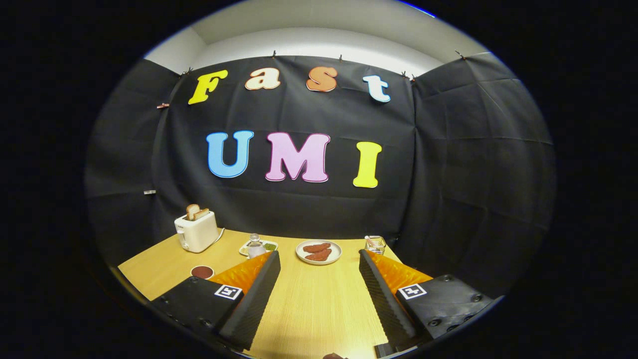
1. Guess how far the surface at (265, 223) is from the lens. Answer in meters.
0.89m
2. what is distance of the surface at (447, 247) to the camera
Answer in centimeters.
64cm
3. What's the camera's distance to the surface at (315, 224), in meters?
0.92m
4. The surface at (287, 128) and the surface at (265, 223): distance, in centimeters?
63cm
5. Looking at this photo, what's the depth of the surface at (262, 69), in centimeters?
75cm
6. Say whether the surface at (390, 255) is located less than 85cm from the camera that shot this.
yes
